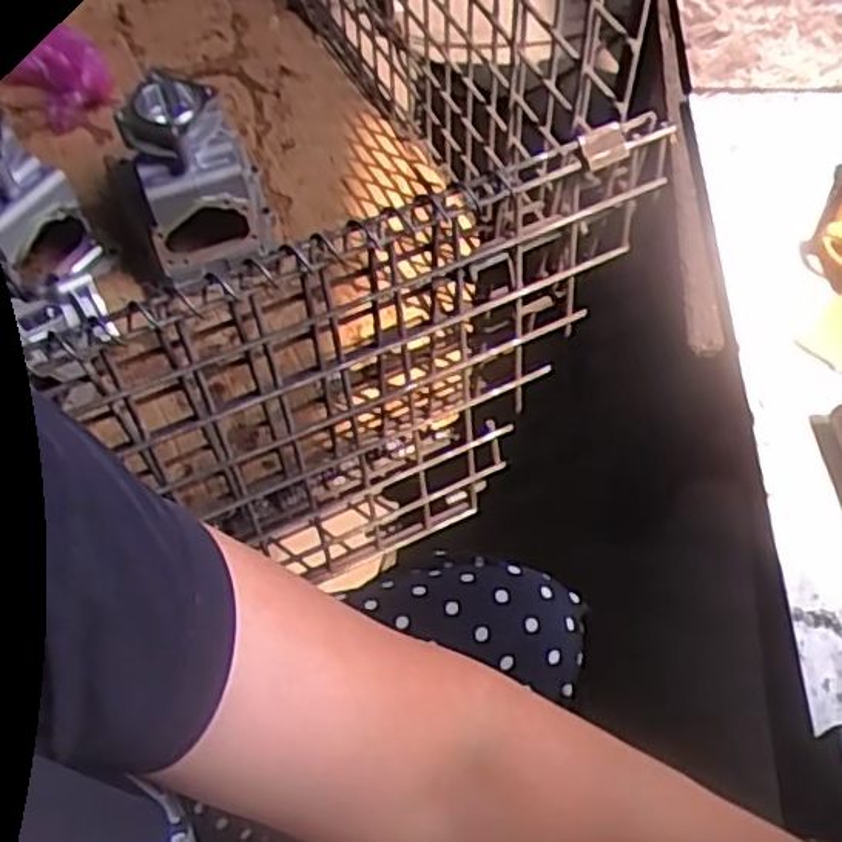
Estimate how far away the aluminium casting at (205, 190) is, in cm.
97.6
